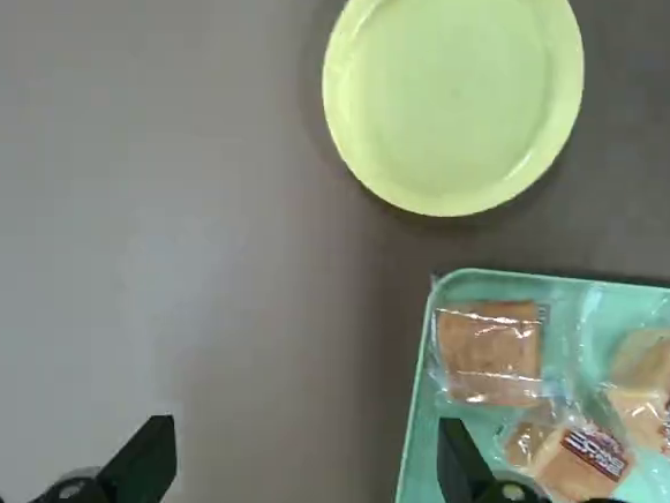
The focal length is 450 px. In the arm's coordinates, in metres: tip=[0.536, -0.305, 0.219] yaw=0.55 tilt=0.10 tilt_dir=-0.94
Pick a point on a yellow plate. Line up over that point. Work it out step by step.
Yellow plate: at (453, 100)
Where the gripper would land: (325, 280)
Gap right in the picture ~ 0.098 m
Gap up in the picture ~ 0.139 m
Picture right, in the arm's axes = (cos(yaw), sin(yaw)) = (cos(0.55), sin(0.55)) = (0.853, 0.523)
Picture up, in the arm's axes = (-sin(yaw), cos(yaw)) = (-0.523, 0.853)
Move = gap right * picture right + gap up * picture up = 0.098 * (0.853, 0.523) + 0.139 * (-0.523, 0.853) = (0.011, 0.170) m
Target = tip + move = (0.536, -0.305) + (0.011, 0.170) = (0.547, -0.135) m
Length of the move = sqrt(0.011**2 + 0.170**2) = 0.170 m
Already lined up (within 0.02 m)? 0.170 >= 0.02, so no
